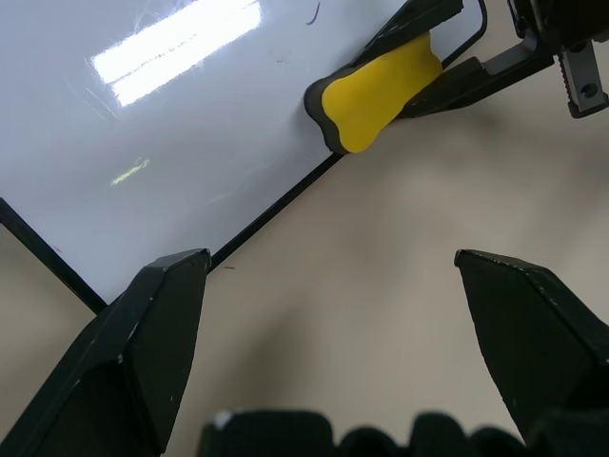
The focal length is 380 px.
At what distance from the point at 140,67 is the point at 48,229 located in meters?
0.065

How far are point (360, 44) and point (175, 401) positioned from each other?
0.594ft

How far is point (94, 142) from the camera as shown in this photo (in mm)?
127

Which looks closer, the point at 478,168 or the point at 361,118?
the point at 361,118

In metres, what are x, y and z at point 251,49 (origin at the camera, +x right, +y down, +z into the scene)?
(-0.022, -0.077, 0.157)

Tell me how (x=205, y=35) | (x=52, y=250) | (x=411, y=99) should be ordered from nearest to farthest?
(x=52, y=250)
(x=205, y=35)
(x=411, y=99)

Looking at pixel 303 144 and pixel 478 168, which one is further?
pixel 478 168

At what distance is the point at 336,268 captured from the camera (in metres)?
0.174

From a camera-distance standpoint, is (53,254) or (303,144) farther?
(303,144)

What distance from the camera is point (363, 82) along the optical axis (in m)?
0.165

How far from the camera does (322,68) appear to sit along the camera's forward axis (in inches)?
6.98

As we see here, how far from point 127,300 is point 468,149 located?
20.2cm

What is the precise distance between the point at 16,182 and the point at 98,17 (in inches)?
2.44

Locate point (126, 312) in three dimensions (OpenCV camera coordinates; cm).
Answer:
(-3.1, 1.4, 6.5)

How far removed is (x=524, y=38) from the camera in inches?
6.47

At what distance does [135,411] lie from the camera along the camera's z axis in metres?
0.061

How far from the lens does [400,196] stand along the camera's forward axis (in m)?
0.195

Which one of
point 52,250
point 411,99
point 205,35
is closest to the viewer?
point 52,250

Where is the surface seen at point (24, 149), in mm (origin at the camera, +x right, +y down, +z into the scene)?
(-88, -26, 116)

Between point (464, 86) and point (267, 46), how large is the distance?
9.0cm

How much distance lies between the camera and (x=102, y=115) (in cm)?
12.8

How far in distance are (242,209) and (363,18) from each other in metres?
0.119

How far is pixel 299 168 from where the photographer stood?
17.3 cm
